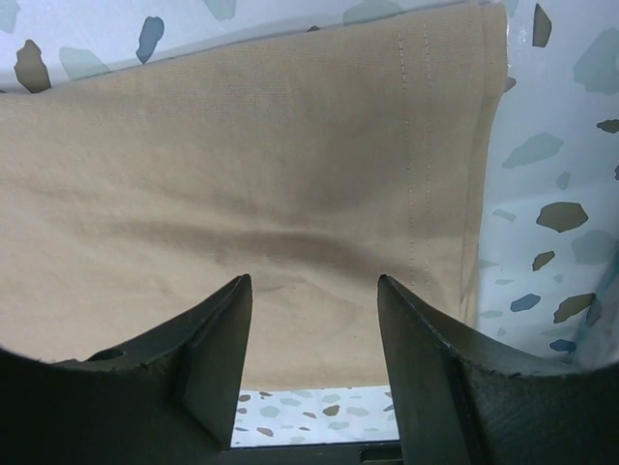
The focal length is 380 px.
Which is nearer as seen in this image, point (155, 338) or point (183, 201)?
point (155, 338)

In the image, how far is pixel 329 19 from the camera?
117 mm

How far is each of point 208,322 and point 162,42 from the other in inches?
3.66

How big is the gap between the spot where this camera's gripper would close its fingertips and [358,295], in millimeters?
55

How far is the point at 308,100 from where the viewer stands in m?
0.13

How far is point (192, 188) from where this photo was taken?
163 millimetres

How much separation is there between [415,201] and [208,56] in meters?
0.10

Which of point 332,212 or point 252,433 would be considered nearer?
point 332,212

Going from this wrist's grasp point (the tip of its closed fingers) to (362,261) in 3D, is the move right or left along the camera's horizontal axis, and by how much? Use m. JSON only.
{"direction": "right", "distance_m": 0.023}

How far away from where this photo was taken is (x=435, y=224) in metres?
0.17

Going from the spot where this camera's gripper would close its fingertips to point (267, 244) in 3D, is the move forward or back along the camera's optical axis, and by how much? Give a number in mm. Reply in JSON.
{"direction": "forward", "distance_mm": 33}

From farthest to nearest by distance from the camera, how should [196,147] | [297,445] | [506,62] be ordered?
[297,445]
[196,147]
[506,62]

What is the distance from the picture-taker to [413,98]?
0.13m

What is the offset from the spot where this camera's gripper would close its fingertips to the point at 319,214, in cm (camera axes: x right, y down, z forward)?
(0.2, -2.8, 1.8)

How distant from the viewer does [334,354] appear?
24.0 centimetres

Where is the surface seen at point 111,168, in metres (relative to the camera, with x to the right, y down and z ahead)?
(-0.086, -0.029, 0.158)

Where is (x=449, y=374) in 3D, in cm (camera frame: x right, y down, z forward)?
(2.4, 2.5, 7.0)

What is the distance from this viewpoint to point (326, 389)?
0.27m

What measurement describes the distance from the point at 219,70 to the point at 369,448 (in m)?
0.33

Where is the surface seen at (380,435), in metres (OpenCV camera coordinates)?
(0.054, 0.167, 0.321)

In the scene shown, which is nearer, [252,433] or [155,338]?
[155,338]

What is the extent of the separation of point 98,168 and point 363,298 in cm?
13.8

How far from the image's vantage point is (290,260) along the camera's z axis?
188mm

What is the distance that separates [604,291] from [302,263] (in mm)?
148

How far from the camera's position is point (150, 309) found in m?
0.22

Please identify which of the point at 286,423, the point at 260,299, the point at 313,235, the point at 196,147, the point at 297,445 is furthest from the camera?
the point at 297,445

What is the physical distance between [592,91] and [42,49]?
18.6 cm
